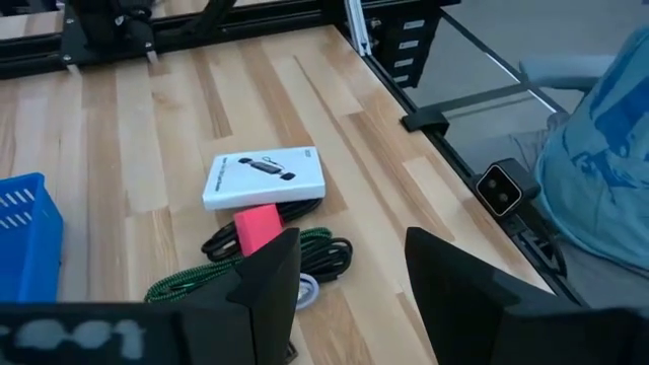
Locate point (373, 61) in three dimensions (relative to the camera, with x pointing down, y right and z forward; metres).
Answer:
(-0.201, 0.076, 0.529)

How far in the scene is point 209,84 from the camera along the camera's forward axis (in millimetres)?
474

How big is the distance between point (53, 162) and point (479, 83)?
2154 millimetres

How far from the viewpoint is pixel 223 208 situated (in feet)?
1.03

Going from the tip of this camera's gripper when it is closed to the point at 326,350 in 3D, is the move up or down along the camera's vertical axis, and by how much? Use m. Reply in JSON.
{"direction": "down", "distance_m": 0.117}

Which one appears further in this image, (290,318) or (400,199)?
(400,199)

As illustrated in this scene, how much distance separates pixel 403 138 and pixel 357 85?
4.70 inches

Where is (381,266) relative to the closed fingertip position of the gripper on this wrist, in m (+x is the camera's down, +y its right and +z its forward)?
(0.058, 0.043, 0.208)

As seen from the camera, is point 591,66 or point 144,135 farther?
point 591,66

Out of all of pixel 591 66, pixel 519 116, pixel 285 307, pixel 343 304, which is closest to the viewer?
pixel 285 307

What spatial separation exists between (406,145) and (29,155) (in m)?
0.45

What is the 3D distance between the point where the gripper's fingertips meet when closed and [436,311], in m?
0.03

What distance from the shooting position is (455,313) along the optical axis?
74 mm

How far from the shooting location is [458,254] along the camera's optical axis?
8.4 centimetres

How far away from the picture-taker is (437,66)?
2101 mm

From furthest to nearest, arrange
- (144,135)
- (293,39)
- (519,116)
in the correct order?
(519,116) > (293,39) > (144,135)

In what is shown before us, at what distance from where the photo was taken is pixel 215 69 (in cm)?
49.7

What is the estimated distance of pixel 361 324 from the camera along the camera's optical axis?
284 millimetres

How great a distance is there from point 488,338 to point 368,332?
0.780 feet

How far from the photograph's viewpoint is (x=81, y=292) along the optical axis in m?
0.29

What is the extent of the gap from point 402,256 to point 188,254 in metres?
0.21

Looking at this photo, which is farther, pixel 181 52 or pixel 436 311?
pixel 181 52

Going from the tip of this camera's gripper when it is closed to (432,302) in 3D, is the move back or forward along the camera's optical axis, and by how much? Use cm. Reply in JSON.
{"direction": "back", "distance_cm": 2.4}

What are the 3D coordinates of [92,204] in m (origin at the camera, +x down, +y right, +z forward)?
(0.019, -0.247, 0.344)

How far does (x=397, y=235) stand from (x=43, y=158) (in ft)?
1.35

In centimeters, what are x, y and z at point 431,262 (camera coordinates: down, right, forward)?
(2.0, 2.7, 8.5)

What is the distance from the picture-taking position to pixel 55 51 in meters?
0.49
